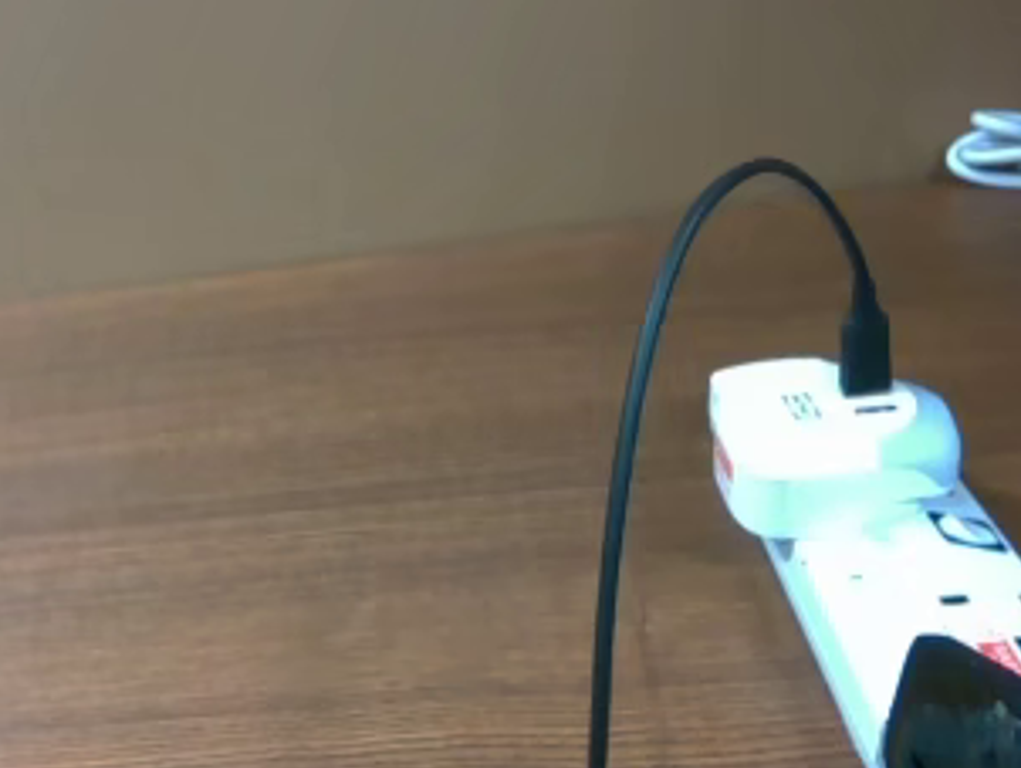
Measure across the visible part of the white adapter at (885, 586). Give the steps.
Real size ≈ 6.6 cm
Opposite edges: (804, 629), (995, 528)
Size in the image = √((995 - 804)² + (629 - 528)²) = 216 px
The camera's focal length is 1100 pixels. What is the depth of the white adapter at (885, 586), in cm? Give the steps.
Depth = focal length × real size / size in the image = 1100 × 6.6 / 216 = 33.6 cm
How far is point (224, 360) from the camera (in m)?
0.54
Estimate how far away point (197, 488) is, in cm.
45.0
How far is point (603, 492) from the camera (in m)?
0.41
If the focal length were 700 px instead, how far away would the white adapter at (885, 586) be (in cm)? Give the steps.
Depth = focal length × real size / size in the image = 700 × 6.6 / 216 = 21.4 cm
